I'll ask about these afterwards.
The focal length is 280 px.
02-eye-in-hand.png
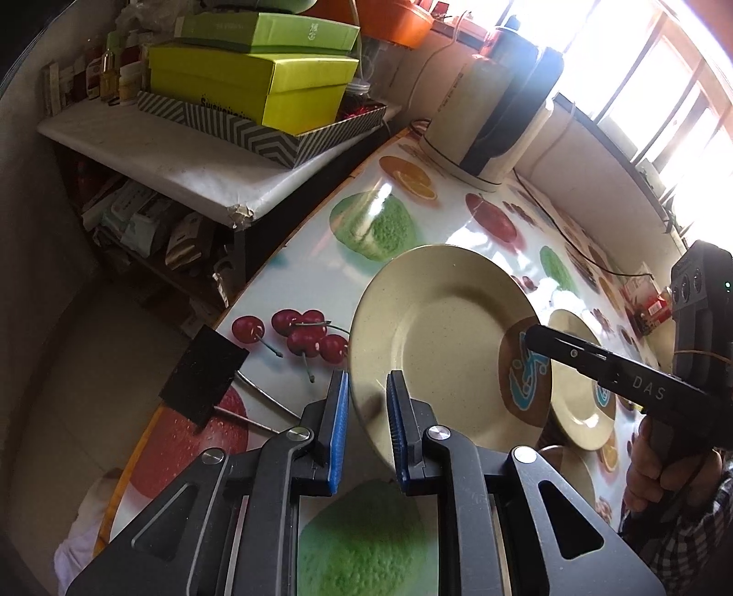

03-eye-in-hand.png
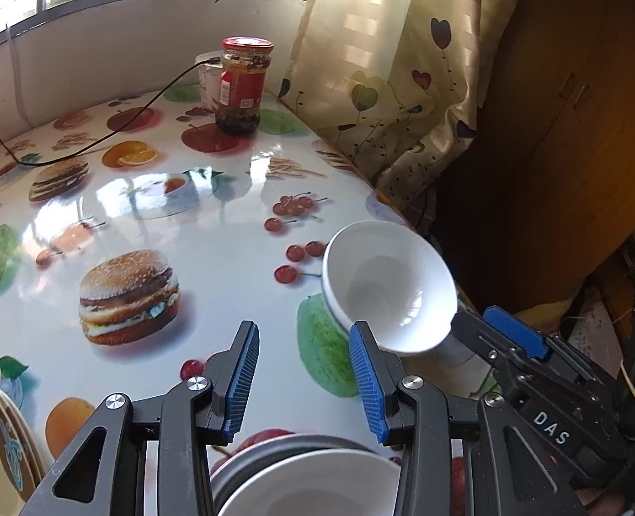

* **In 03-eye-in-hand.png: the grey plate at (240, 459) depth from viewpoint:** 123 mm
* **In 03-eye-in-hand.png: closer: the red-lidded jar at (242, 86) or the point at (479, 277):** the red-lidded jar at (242, 86)
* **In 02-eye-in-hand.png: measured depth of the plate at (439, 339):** 151 mm
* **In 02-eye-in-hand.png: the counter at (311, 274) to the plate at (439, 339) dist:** 92 mm
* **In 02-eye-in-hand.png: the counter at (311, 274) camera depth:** 185 mm
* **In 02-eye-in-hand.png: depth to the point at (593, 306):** 320 mm
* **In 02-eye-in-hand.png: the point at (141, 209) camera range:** 389 mm
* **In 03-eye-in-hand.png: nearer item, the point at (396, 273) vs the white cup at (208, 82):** the point at (396, 273)
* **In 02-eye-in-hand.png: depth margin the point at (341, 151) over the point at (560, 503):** 264 mm
